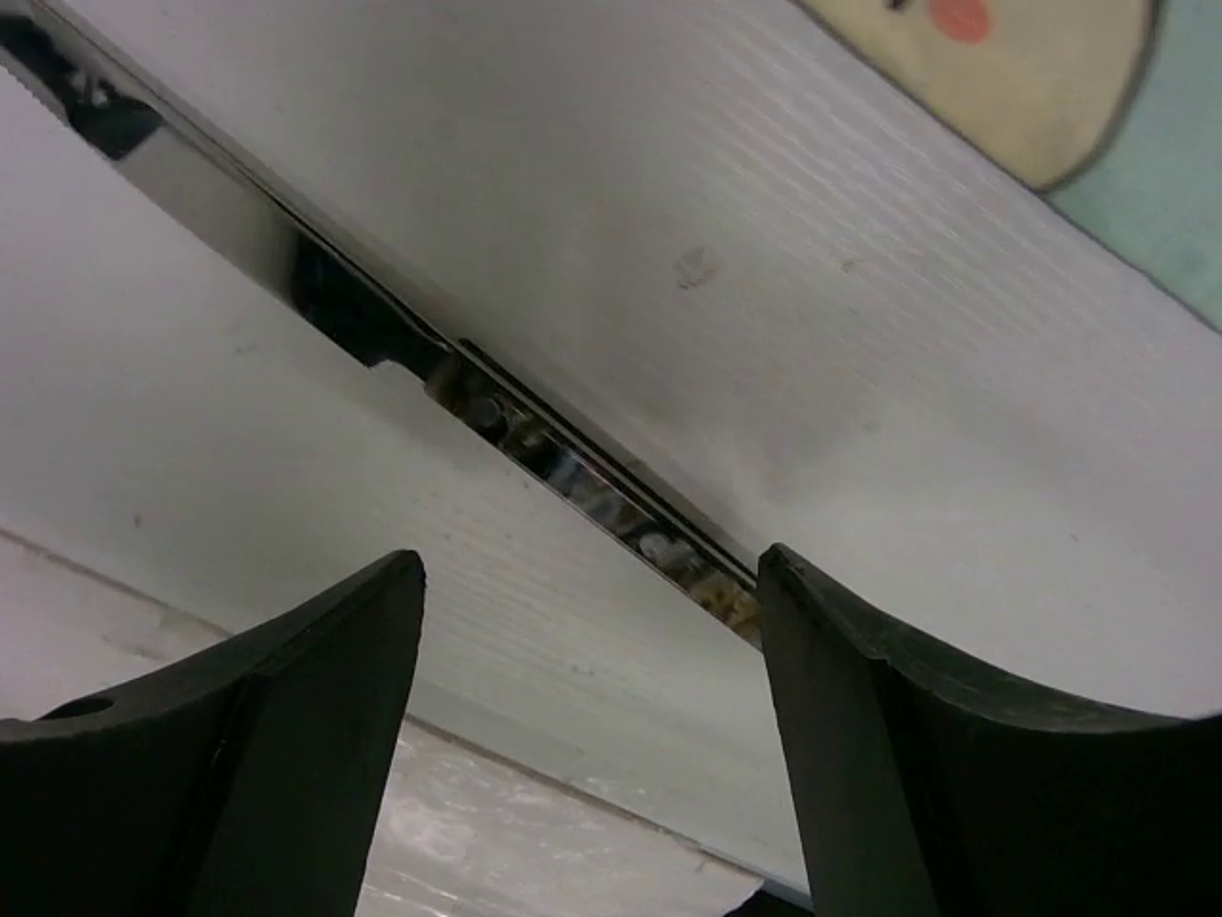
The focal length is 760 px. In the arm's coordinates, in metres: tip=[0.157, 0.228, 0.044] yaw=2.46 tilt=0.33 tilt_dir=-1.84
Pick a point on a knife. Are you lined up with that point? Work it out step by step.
Knife: pixel (518, 428)
Spot straight below the gripper: (602, 505)
Offset right in the image ≈ -0.017 m
Offset up in the image ≈ 0.019 m
Image right, in the arm's axes = (cos(yaw), sin(yaw)) = (cos(2.46), sin(2.46)) = (-0.777, 0.630)
Image up, in the arm's axes = (-sin(yaw), cos(yaw)) = (-0.630, -0.777)
Move = offset right × image right + offset up × image up = -0.017 × (-0.777, 0.630) + 0.019 × (-0.630, -0.777) = (0.001, -0.025) m
Target = tip + move = (0.157, 0.228) + (0.001, -0.025) = (0.158, 0.203) m
Length of the move = √(0.001² + (-0.025)²) = 0.025 m
Lined up (within 0.02 m)? 0.025 ≥ 0.02, so no
